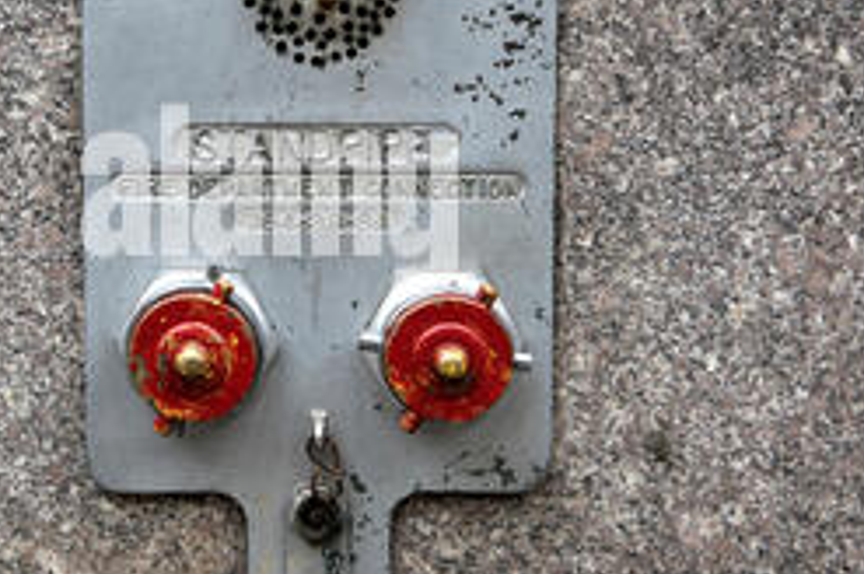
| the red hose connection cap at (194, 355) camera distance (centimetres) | 91 |
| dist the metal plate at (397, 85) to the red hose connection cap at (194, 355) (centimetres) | 23 |
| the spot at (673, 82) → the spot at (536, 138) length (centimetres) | 10 |
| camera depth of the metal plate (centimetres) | 95 |
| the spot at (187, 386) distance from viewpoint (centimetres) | 92 |
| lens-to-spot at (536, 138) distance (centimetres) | 96 |
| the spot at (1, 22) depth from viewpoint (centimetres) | 97 |
